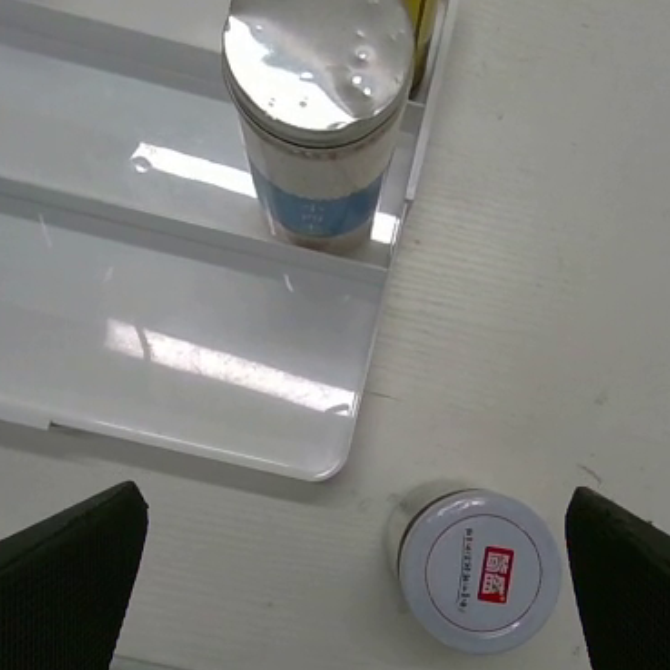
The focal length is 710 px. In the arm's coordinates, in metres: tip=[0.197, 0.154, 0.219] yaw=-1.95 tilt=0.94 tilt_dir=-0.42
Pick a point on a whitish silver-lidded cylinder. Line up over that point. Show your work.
Whitish silver-lidded cylinder: at (316, 49)
Where the gripper would land: (351, 477)
Error right in the picture ≈ -0.011 m
Error up in the picture ≈ 0.129 m
Picture right, in the arm's axes = (cos(yaw), sin(yaw)) = (cos(-1.95), sin(-1.95)) = (-0.370, -0.929)
Picture up, in the arm's axes = (-sin(yaw), cos(yaw)) = (0.929, -0.370)
Move = error right × picture right + error up × picture up = -0.011 × (-0.370, -0.929) + 0.129 × (0.929, -0.370) = (0.124, -0.038) m
New position = tip + move = (0.197, 0.154) + (0.124, -0.038) = (0.321, 0.116) m
Length of the move = √(0.124² + (-0.038)²) = 0.130 m
Lined up before moving (within 0.02 m)? 0.130 ≥ 0.02, so no
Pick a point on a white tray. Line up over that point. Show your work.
White tray: at (42, 251)
Where the gripper would land: (351, 477)
Error right in the picture ≈ -0.152 m
Error up in the picture ≈ 0.111 m
Picture right, in the arm's axes = (cos(yaw), sin(yaw)) = (cos(-1.95), sin(-1.95)) = (-0.370, -0.929)
Picture up, in the arm's axes = (-sin(yaw), cos(yaw)) = (0.929, -0.370)
Move = error right × picture right + error up × picture up = -0.152 × (-0.370, -0.929) + 0.111 × (0.929, -0.370) = (0.159, 0.100) m
New position = tip + move = (0.197, 0.154) + (0.159, 0.100) = (0.356, 0.254) m
Length of the move = √(0.159² + 0.100²) = 0.188 m
Lined up before moving (within 0.02 m)? 0.188 ≥ 0.02, so no
